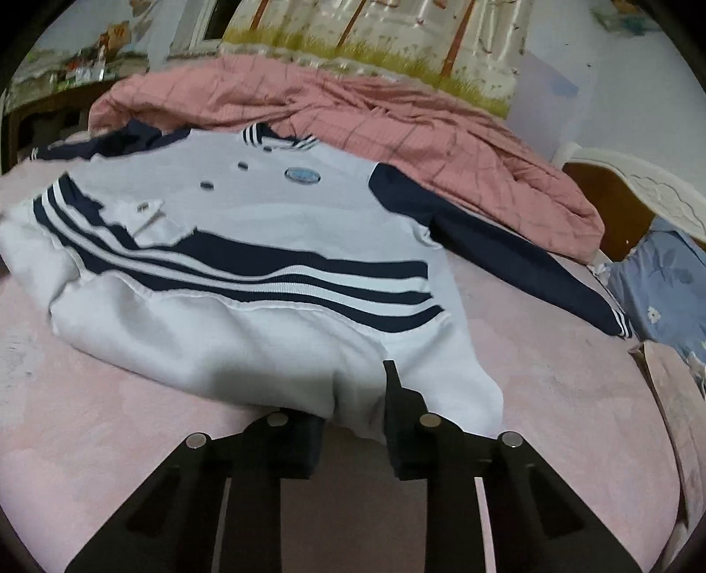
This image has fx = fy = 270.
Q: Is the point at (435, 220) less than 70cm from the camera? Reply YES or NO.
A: YES
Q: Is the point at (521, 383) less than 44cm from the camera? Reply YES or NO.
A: YES
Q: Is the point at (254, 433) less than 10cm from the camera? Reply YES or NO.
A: YES
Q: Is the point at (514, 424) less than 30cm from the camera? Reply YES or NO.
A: YES
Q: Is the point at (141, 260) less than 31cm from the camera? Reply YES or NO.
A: YES
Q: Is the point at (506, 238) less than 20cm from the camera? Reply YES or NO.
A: NO
